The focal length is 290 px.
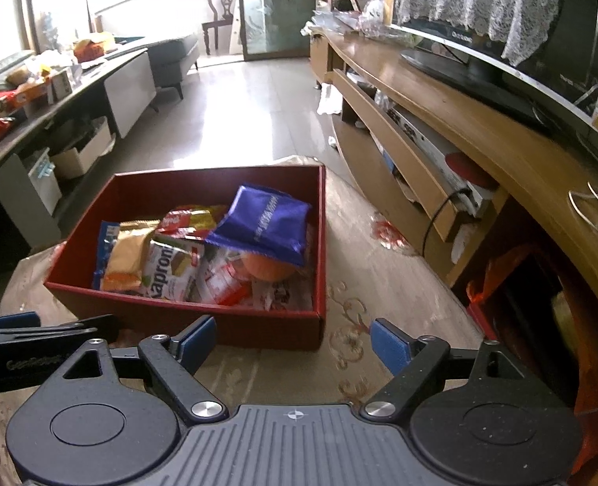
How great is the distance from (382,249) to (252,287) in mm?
148

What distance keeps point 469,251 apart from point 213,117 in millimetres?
1242

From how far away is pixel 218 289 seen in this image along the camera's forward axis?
0.249 m

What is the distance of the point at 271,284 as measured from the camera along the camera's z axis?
260 millimetres

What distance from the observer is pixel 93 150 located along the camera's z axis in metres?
0.758

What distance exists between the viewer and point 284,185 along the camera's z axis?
32.0cm

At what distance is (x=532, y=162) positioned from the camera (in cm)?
26.9

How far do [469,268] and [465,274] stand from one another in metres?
0.014

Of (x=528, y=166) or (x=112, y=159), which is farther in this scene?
(x=112, y=159)

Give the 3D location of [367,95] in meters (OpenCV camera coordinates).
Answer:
(0.150, -0.328, 0.581)

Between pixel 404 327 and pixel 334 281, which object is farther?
pixel 334 281

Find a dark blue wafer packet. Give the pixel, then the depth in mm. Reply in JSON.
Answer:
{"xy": [265, 224], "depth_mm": 234}

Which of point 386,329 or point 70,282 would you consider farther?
point 70,282

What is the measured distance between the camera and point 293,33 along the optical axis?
2083mm

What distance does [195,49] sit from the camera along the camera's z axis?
173.6 cm

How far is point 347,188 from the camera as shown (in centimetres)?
38.4

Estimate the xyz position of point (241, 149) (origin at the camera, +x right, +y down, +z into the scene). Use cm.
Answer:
(-20.5, -33.6, 100.9)

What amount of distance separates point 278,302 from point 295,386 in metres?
0.074

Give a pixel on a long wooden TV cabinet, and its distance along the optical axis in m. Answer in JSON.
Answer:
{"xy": [433, 119], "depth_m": 0.329}
